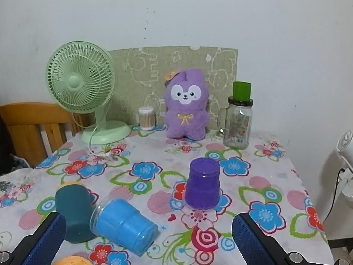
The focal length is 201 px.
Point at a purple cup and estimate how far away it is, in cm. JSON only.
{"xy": [203, 183], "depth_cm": 32.1}
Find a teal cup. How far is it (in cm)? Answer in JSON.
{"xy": [76, 214], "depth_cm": 28.6}
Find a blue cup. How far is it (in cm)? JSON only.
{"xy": [124, 226], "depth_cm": 25.9}
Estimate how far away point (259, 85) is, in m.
0.56
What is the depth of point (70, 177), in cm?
46.9
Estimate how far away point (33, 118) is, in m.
0.82
